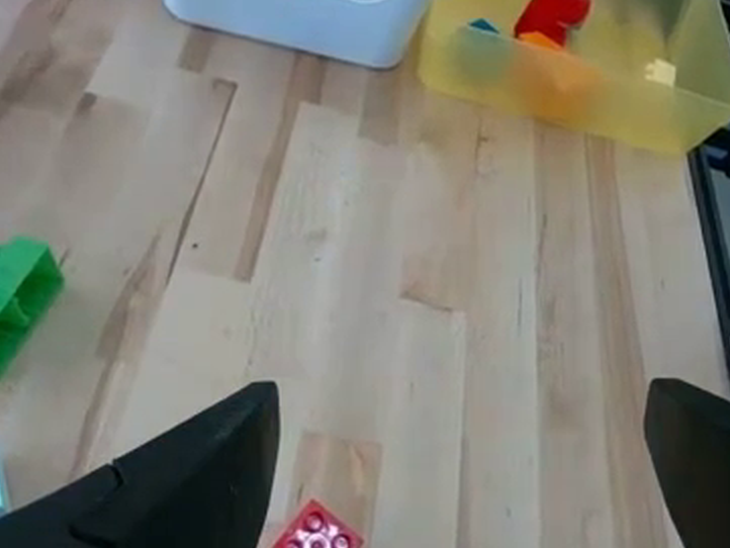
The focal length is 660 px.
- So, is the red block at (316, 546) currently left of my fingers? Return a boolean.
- True
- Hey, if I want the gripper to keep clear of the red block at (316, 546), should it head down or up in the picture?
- Up
